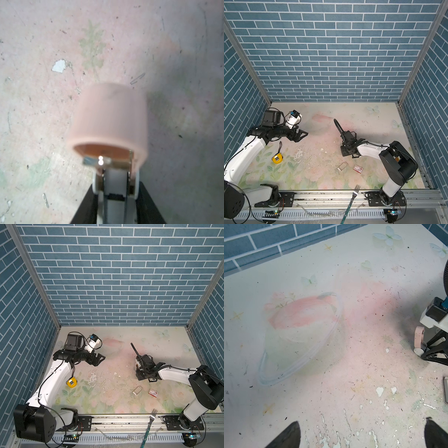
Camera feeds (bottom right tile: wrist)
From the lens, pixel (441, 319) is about 22.4 cm away.
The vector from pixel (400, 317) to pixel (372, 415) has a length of 26.2 cm.
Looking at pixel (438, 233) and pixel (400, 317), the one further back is pixel (438, 233).
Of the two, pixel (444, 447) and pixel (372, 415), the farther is pixel (372, 415).
